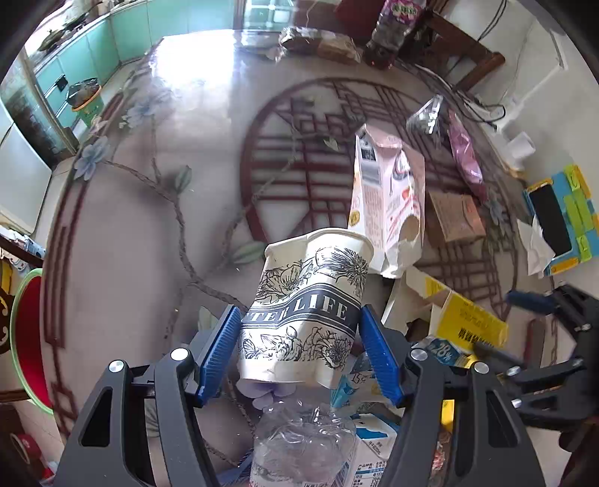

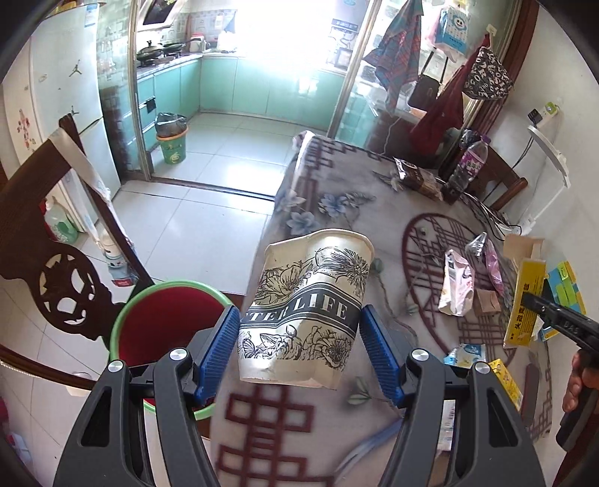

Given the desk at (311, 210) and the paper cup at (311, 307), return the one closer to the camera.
the paper cup
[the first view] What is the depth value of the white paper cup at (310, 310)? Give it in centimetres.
approximately 9.9 centimetres
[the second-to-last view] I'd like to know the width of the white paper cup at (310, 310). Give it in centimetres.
approximately 5.5 centimetres
